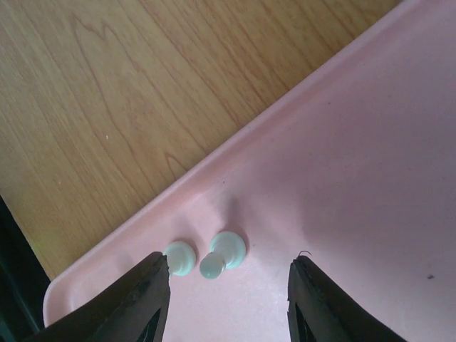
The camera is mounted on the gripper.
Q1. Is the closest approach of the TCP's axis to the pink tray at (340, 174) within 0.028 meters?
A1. No

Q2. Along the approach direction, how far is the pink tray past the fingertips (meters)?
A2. About 0.02 meters

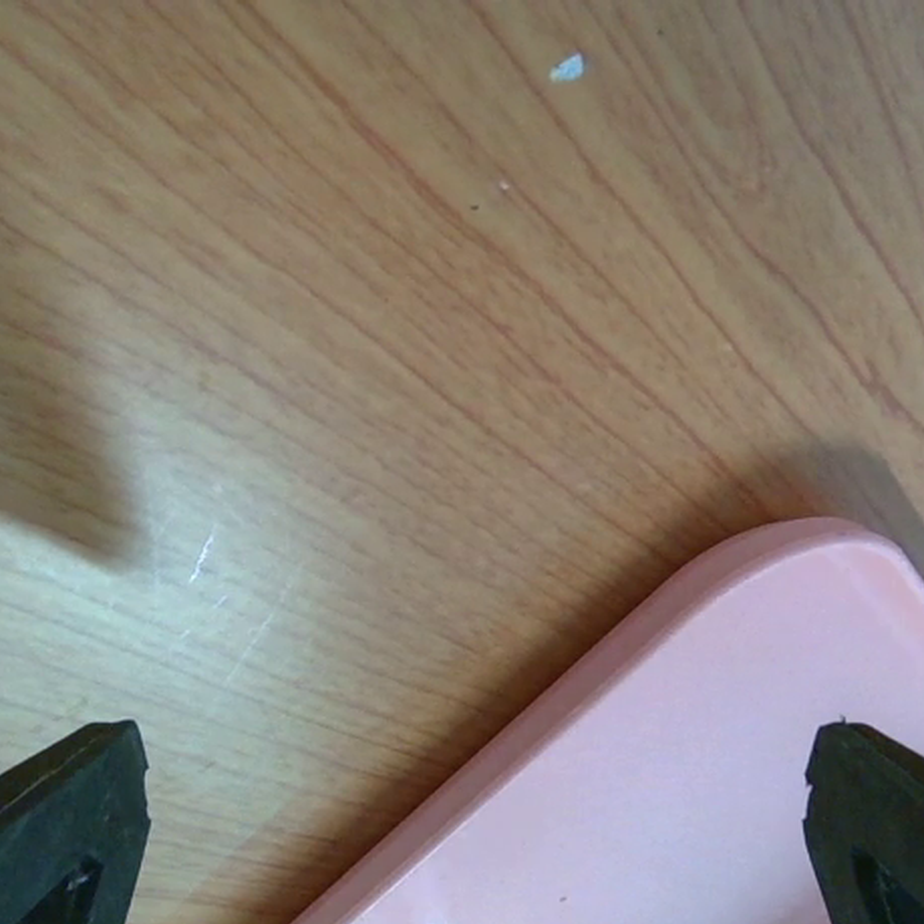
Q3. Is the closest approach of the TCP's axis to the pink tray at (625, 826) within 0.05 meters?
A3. No

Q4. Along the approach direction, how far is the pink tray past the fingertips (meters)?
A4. About 0.07 meters

